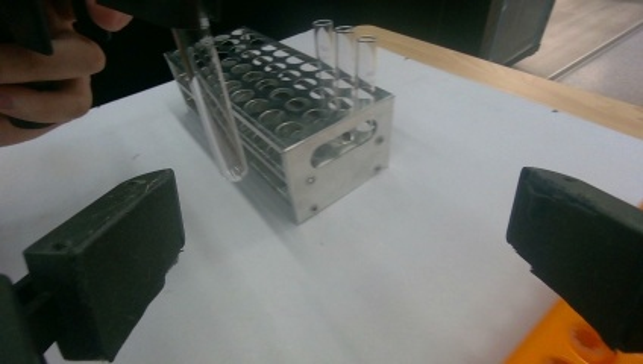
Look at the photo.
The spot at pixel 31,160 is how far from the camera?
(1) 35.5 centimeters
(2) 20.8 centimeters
1

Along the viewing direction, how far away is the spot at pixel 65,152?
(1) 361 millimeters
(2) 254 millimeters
1

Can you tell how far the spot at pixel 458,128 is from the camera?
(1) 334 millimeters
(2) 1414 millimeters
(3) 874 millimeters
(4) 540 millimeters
1

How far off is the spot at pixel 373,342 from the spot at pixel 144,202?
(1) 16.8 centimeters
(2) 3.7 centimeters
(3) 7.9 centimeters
1

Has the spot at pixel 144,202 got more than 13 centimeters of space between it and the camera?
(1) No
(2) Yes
1

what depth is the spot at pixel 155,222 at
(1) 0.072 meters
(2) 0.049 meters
1

